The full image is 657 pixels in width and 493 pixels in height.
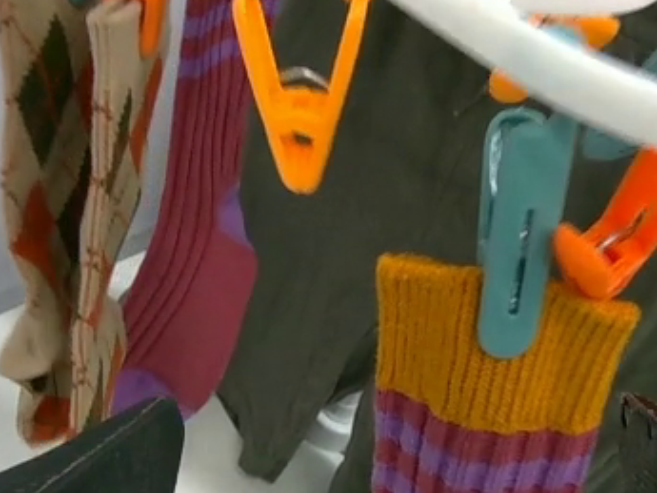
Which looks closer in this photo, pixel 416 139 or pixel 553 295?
pixel 553 295

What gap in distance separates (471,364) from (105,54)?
0.433ft

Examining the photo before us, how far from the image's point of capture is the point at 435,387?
19.8 cm

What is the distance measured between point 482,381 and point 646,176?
0.065m

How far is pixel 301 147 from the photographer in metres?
0.206

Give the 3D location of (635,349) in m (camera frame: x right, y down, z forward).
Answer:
(0.166, 0.055, 0.389)

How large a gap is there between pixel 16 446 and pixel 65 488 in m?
0.521

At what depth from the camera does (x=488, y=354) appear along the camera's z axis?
0.611 ft

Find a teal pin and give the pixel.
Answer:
(517, 242)

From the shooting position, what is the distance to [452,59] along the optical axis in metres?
0.421

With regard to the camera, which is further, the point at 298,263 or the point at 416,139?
the point at 298,263

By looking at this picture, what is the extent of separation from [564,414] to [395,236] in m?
0.295

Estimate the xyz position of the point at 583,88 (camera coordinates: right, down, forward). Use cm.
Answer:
(4.7, -2.9, 13.7)

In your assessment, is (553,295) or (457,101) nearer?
(553,295)

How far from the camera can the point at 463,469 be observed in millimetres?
205

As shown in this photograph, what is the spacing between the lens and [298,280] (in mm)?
552

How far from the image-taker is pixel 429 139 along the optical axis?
0.445 m

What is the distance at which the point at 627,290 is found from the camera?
14.96 inches

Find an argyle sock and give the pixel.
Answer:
(61, 166)
